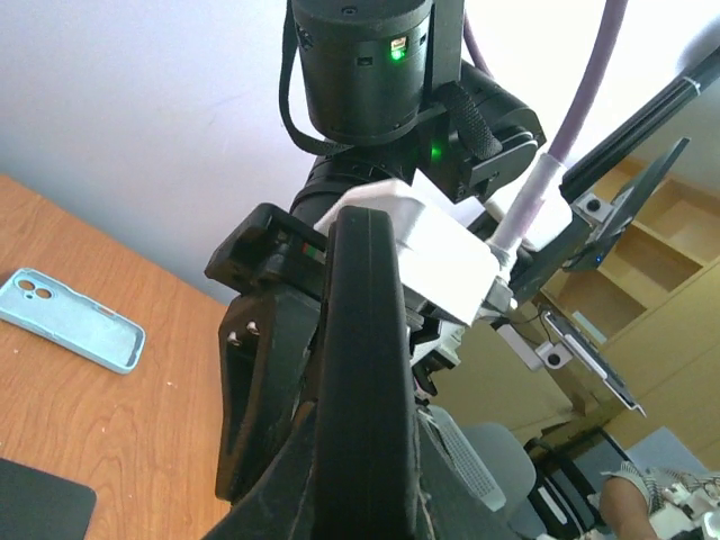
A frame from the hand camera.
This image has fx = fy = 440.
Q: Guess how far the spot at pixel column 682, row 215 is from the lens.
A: 360.8 cm.
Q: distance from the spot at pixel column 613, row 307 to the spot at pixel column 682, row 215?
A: 97.3 cm.
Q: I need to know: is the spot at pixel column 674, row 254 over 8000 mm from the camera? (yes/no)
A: No.
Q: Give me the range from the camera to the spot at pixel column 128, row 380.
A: 49.1 cm.
